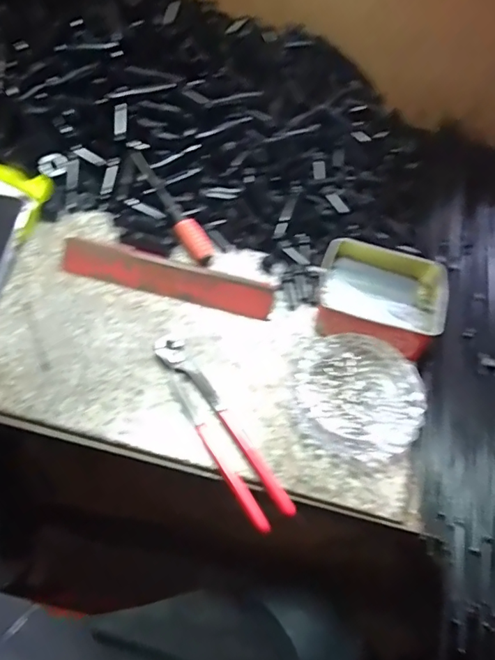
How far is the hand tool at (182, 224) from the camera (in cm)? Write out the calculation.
Edges: (133, 150), (210, 262)
Physical size across the view ≈ 16.0 cm
Apparent size = √((210 − 133)² + (262 − 150)²) = 136 px
Focal length ≈ 490 px
Depth = focal length × physical size / apparent size = 490 × 16.0 / 136 = 57.6 cm
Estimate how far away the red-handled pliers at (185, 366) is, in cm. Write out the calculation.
Edges: (154, 345), (270, 529)
Physical size across the view ≈ 20.0 cm
Apparent size = √((270 − 154)² + (529 − 345)²) = 218 px
Depth = focal length × physical size / apparent size = 490 × 20.0 / 218 = 45.0 cm
